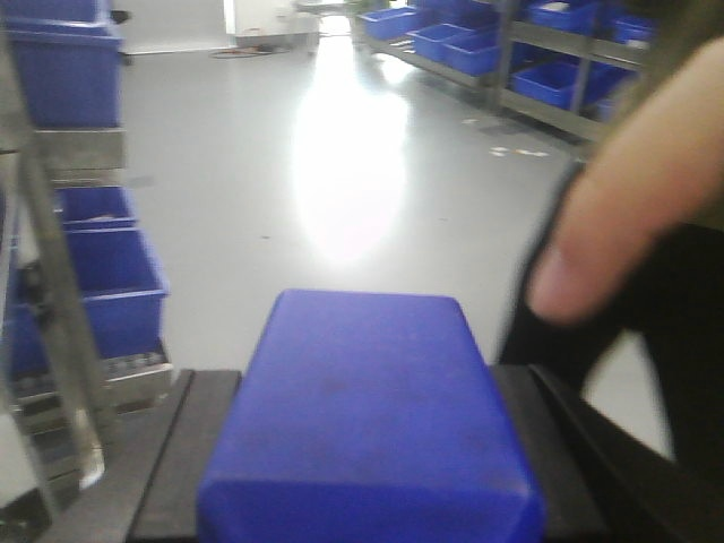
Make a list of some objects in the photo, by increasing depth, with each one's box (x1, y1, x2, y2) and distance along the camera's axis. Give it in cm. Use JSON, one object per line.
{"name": "blue plastic bin", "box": [197, 291, 544, 543], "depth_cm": 8.2}
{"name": "blue plastic bin", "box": [8, 24, 122, 128], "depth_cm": 94.6}

